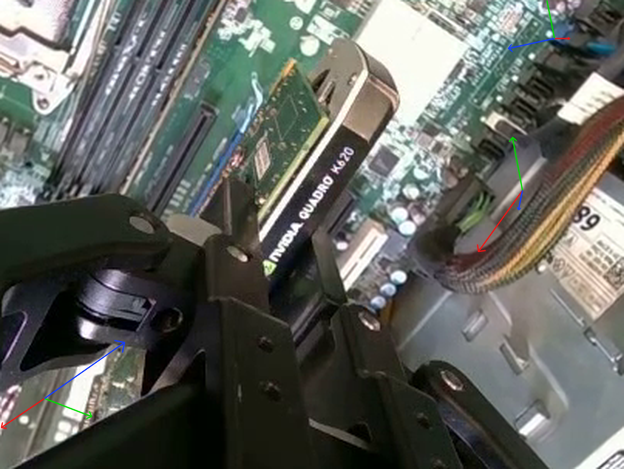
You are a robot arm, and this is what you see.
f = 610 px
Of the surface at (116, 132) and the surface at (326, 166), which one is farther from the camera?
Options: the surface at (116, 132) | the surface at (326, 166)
the surface at (116, 132)

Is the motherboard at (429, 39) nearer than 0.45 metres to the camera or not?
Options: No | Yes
Yes

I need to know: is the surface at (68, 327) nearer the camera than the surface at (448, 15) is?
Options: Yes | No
Yes

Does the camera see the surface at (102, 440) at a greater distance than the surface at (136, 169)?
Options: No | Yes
No

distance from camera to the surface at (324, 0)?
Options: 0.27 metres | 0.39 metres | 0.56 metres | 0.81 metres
0.27 metres

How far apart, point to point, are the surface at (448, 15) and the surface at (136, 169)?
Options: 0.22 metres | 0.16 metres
0.16 metres

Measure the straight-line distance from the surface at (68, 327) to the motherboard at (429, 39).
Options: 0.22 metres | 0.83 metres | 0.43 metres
0.22 metres

